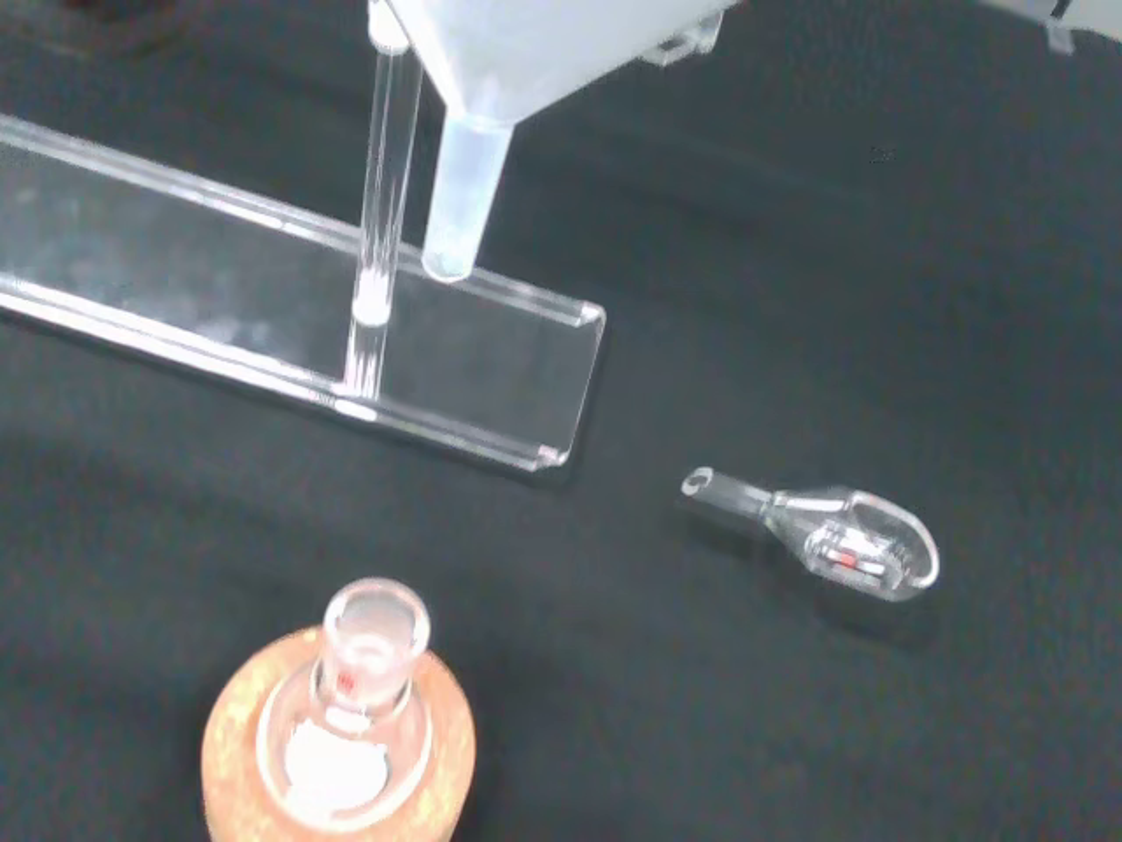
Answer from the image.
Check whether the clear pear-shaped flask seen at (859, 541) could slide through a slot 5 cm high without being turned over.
Yes
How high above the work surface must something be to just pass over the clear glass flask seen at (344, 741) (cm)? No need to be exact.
7 cm
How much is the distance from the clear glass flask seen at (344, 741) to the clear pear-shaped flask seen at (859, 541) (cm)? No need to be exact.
22 cm
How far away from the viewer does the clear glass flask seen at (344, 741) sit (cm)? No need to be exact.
31 cm
